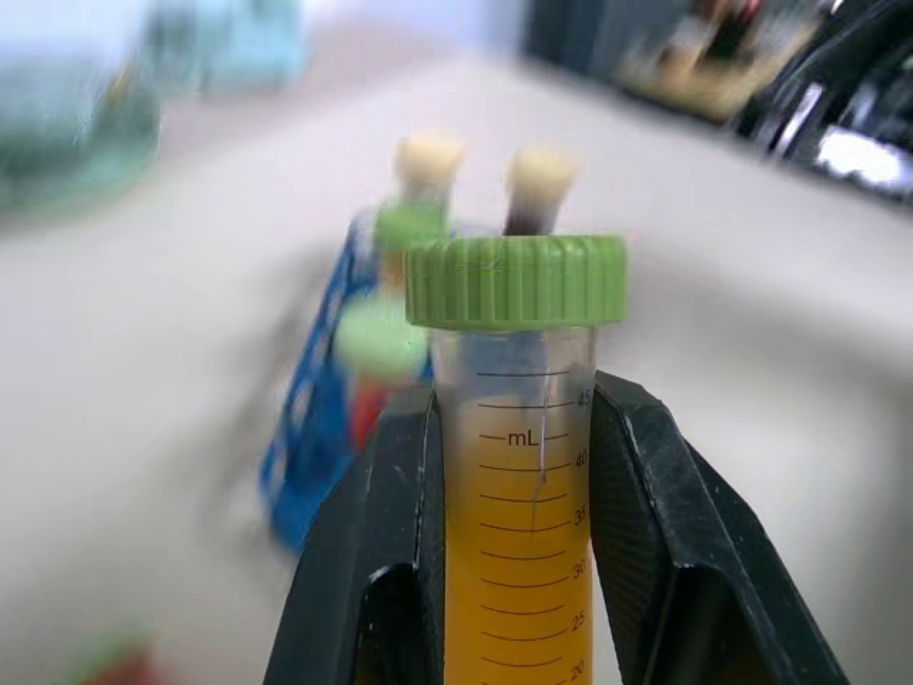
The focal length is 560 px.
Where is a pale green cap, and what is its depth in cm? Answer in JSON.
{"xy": [518, 281], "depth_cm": 7.2}
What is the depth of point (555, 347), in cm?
7.8
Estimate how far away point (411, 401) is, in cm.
8.9
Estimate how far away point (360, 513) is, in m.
0.065
